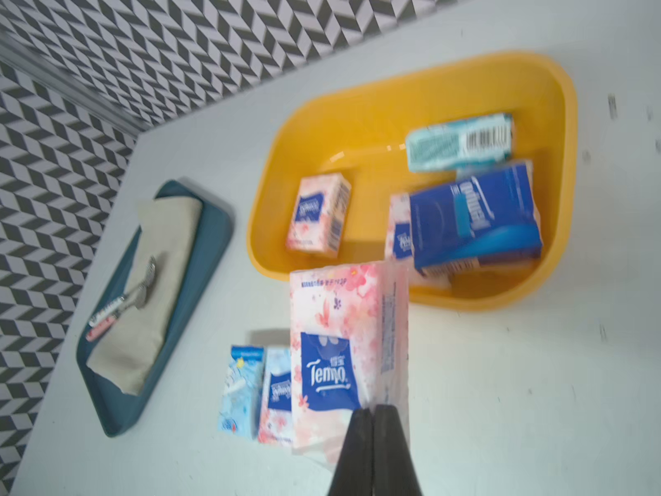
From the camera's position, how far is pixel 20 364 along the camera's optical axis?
534 millimetres

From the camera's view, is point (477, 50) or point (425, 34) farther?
point (425, 34)

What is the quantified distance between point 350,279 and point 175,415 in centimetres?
35.0

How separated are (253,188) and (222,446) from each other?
11.10 inches

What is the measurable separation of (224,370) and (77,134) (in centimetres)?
62.3

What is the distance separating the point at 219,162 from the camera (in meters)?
0.45

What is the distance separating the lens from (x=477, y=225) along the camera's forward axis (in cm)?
16.2

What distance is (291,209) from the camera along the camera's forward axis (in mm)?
283

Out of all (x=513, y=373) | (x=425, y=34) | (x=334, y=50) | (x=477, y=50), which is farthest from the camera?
(x=334, y=50)

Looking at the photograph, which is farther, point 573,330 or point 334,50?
point 334,50

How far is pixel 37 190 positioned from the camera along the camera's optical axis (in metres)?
0.57

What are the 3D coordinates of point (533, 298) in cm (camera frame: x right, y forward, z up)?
(14.4, 18.6, -3.3)

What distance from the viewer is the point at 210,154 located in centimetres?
47.0

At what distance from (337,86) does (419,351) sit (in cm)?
31.6

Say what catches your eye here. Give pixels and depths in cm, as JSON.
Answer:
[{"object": "pink-white plastic-wrapped tissue pack", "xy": [334, 356], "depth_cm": 9.6}]

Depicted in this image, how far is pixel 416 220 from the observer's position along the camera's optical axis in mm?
184

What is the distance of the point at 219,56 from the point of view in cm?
45.0

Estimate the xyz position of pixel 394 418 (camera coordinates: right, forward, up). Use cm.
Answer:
(1.9, 7.7, -4.6)
